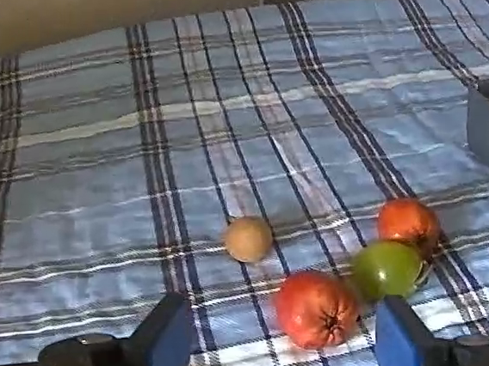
<question>Were the photo reflected across its horizontal midline, where would the green fruit at (x=384, y=266) end up, right or left?</question>
<answer>right</answer>
<question>Suppose the picture is spun 180°: on which side of the green fruit at (x=384, y=266) does the small tan fruit at (x=245, y=239) land, right or left?</question>
<answer>right</answer>
<question>Is there more horizontal room between the blue checked cloth at (x=121, y=146) and the left edge of the photo than between it and the right edge?</question>
<answer>no</answer>
